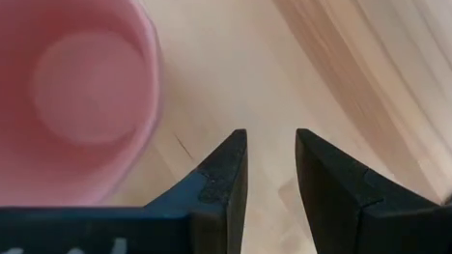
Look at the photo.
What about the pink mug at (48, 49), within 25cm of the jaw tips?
yes
